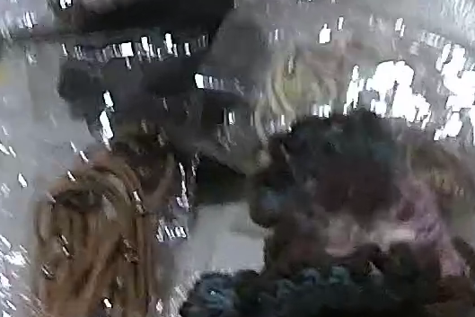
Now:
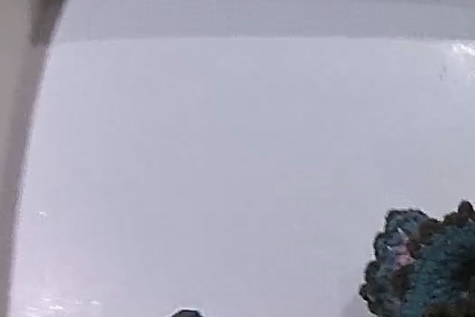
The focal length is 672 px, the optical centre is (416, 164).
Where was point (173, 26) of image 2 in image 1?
out of view
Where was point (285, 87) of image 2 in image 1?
out of view
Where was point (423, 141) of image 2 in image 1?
out of view
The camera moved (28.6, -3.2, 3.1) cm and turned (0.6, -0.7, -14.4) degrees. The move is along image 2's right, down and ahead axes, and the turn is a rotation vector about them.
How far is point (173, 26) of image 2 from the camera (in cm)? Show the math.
Same point in image 1: out of view, so can't triangulate
Estimated depth ≈ 33.2 cm
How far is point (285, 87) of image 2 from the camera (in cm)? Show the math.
Same point in image 1: out of view, so can't triangulate
Estimated depth ≈ 32.8 cm
